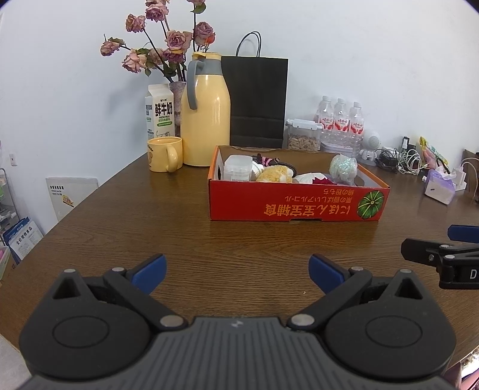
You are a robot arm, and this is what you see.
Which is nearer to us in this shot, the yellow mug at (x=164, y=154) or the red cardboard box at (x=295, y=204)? The red cardboard box, I think.
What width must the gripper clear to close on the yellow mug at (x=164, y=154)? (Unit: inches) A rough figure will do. About 4 inches.
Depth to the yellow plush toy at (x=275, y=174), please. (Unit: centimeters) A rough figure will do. It's roughly 39 centimeters from the lens.
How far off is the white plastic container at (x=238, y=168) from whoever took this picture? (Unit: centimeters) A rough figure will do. It's roughly 36 centimeters from the lens.
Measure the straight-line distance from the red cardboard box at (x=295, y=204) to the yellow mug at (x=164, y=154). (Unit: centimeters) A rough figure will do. They're about 35 centimeters apart.
